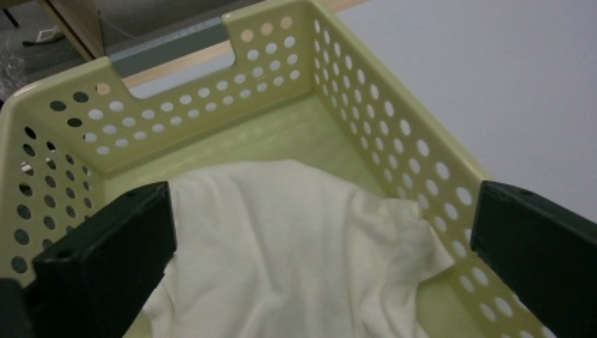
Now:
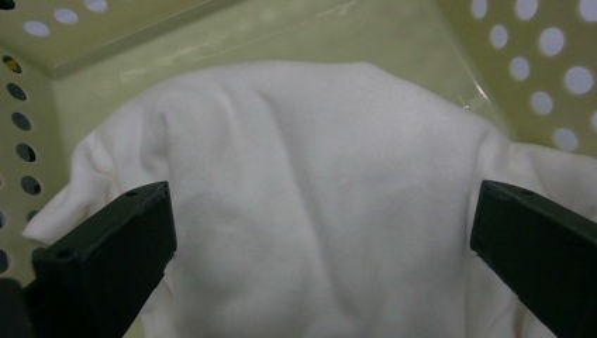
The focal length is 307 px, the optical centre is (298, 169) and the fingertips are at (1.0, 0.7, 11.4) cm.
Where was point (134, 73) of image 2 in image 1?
[156, 174]
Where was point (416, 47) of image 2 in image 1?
[328, 150]
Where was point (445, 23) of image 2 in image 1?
[344, 136]
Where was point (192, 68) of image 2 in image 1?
[193, 168]
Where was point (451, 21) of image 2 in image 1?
[346, 136]
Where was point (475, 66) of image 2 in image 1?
[362, 160]
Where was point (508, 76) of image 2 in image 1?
[374, 163]
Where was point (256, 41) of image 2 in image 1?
[234, 151]
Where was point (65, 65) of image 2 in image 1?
[113, 170]
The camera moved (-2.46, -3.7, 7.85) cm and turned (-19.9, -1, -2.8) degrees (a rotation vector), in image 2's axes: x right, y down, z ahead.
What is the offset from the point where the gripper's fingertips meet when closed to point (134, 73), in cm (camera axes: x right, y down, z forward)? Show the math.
In image 1: (156, 174)
Lens distortion: small
Without the rotation = (156, 174) rotated by (19.9, 1, 2.8) degrees = (157, 56)
Disparity in x = 157 − 134 = 23 px
Pixels from centre = 157 − 298 = -141 px
Depth = (focal length × move right − pixels from centre × move ahead) ÷ disparity = (307 × (-2.46) − (-141) × 7.85) ÷ 23 = (-755.22 − (-1106.85)) ÷ 23 = 351.63 ÷ 23 = 15.3 cm
Right of the camera = (x − centre x) × depth ÷ focal length = (134 − 298) × 15.3 ÷ 307 = -8.2 cm
Down from the camera = (y − centre y) × depth ÷ focal length = (73 − 169) × 15.3 ÷ 307 = -4.8 cm
From the fingertips = (right, down, depth) − fingertips = (-8.2, -4.8, 15.3) − (1.0, 0.7, 11.4) = (-9.2, -5.5, 3.9) cm
Between the fingers? no
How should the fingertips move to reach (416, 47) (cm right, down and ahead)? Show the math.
In image 1: (328, 150)
Lens distortion: small
Without the rotation = (328, 150) rotated by (19.9, 1, 2.8) degrees = (340, 38)
Disparity in x = 340 − 416 = -76 px
Pixels from centre = 340 − 298 = 42 px
Depth = (focal length × move right − pixels from centre × move ahead) ÷ disparity = (307 × (-2.46) − 42 × 7.85) ÷ (-76) = (-755.22 − 329.7) ÷ (-76) = -1084.92 ÷ (-76) = 14.3 cm
Right of the camera = (x − centre x) × depth ÷ focal length = (416 − 298) × 14.3 ÷ 307 = 5.5 cm
Down from the camera = (y − centre y) × depth ÷ focal length = (47 − 169) × 14.3 ÷ 307 = -5.7 cm
From the fingertips = (right, down, depth) − fingertips = (5.5, -5.7, 14.3) − (1.0, 0.7, 11.4) = (4.5, -6.4, 2.9) cm
Between the fingers? no
